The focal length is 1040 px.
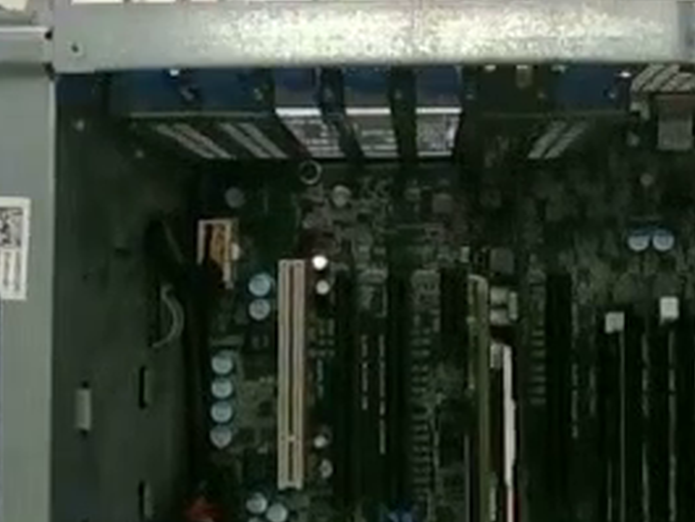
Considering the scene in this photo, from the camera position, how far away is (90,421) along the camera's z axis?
29.7 centimetres

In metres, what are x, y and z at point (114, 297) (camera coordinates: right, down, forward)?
(-0.070, 0.011, 0.319)

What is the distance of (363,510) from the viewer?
40.2 centimetres

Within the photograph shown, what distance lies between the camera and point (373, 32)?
25.5 centimetres

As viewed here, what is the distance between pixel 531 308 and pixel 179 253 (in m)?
0.135

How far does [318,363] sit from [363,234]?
0.053 meters

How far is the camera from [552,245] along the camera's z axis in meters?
0.401

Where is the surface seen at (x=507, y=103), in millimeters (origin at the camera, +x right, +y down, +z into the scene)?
(46, -45, 294)

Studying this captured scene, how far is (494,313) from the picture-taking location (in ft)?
1.309

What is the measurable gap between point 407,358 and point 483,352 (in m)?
0.029

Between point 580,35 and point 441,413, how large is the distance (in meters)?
0.188

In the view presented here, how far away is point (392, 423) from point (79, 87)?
0.184m

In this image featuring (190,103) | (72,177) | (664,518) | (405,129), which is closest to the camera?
(72,177)

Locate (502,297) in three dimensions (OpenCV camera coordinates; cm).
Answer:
(6.0, 1.4, 39.9)

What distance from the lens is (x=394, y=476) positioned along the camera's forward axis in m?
0.398

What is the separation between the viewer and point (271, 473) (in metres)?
0.402

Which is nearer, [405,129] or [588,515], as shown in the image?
[405,129]

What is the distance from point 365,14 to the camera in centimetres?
25.6

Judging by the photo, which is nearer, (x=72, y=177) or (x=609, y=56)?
(x=609, y=56)

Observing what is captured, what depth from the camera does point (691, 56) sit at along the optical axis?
0.250 meters

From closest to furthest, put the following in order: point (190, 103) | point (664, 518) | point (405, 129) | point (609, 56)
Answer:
point (609, 56) < point (190, 103) < point (405, 129) < point (664, 518)

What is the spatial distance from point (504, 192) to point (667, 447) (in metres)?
0.116

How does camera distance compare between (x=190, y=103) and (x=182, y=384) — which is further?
(x=182, y=384)
